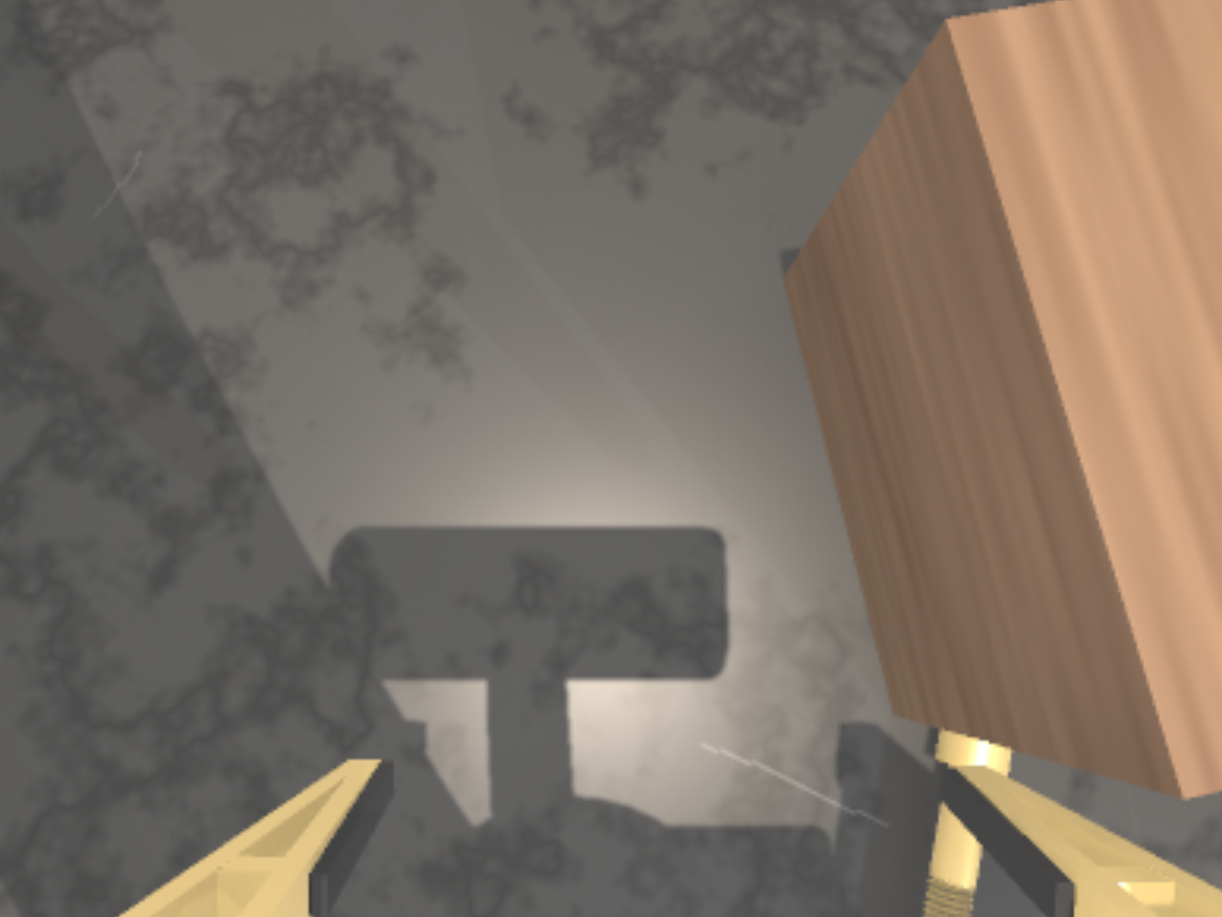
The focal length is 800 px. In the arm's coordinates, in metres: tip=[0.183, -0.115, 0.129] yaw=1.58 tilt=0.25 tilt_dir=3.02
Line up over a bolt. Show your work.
Bolt: at (946, 912)
Where the gripper would land: (640, 738)
Error right in the image ≈ 0.054 m
Error up in the image ≈ -0.027 m
Image right, in the arm's axes = (cos(yaw), sin(yaw)) = (cos(1.58), sin(1.58)) = (-0.009, 1.000)
Image up, in the arm's axes = (-sin(yaw), cos(yaw)) = (-1.000, -0.009)
Move = error right × image right + error up × image up = 0.054 × (-0.009, 1.000) + (-0.027) × (-1.000, -0.009) = (0.027, 0.054) m
Target = tip + move = (0.183, -0.115) + (0.027, 0.054) = (0.210, -0.061) m
Distance to move = √(0.027² + 0.054²) = 0.060 m
Lined up to begin with (within 0.02 m)? 0.060 ≥ 0.02, so no
